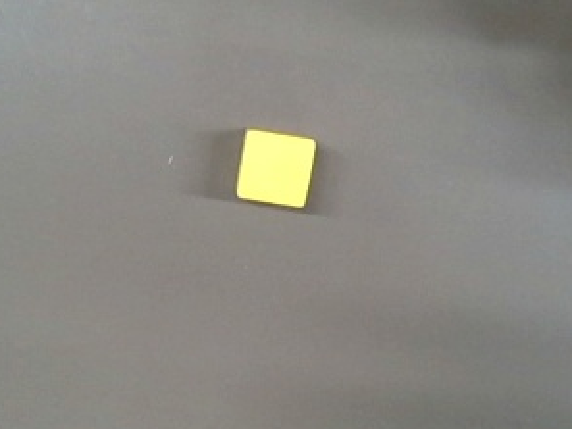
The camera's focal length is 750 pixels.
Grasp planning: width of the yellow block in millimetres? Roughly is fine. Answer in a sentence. Width-wise, the yellow block comes in at 49 millimetres.
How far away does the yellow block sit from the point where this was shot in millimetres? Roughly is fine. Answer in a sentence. Seen from the camera, the yellow block lies at a depth of 531 millimetres.
